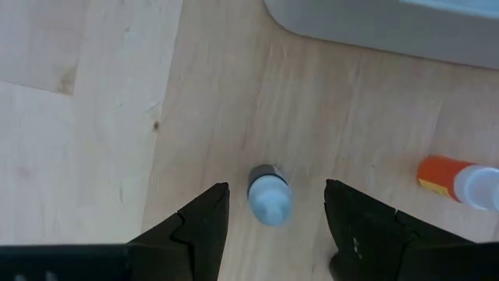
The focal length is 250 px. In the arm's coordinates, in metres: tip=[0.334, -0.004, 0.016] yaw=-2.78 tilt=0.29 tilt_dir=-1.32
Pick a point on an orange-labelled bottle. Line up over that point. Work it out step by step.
Orange-labelled bottle: pixel (448, 179)
Where the gripper would land: (275, 186)
Error right in the image ≈ 0.077 m
Error up in the image ≈ 0.003 m
Image right, in the arm's axes = (cos(yaw), sin(yaw)) = (cos(-2.78), sin(-2.78)) = (-0.935, -0.354)
Image up, in the arm's axes = (-sin(yaw), cos(yaw)) = (0.354, -0.935)
Move = error right × image right + error up × image up = 0.077 × (-0.935, -0.354) + 0.003 × (0.354, -0.935) = (-0.071, -0.030) m
New position = tip + move = (0.334, -0.004) + (-0.071, -0.030) = (0.263, -0.034) m
Distance to move = √((-0.071)² + (-0.030)²) = 0.077 m
Lined up to begin with (within 0.02 m)? 0.077 ≥ 0.02, so no
